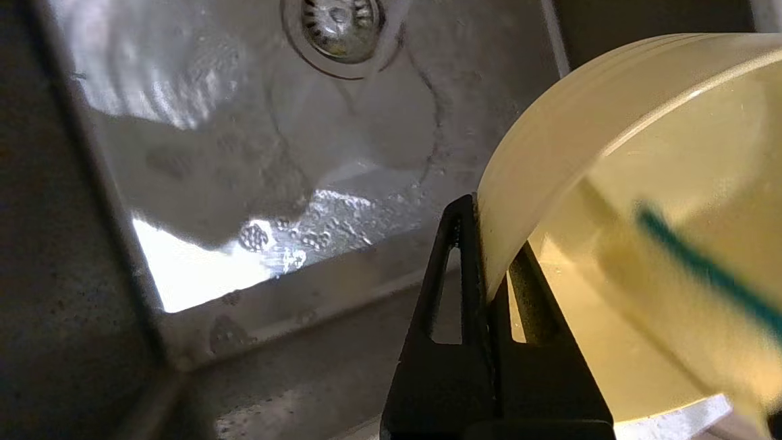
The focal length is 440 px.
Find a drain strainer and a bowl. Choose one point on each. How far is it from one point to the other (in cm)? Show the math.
Drain strainer: at (337, 13), depth ~ 43.6 cm
Bowl: at (666, 316), depth ~ 16.7 cm
Offset in the image plane ~ 30.8 cm
Depth offset = 43.6 - 16.7 = 26.9 cm
Distance = sqrt(offset in the image plane**2 + depth offset**2) = sqrt(30.8**2 + 26.9**2) = 40.9 cm
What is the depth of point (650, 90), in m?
0.087
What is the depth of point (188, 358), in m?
0.380
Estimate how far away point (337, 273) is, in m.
0.438
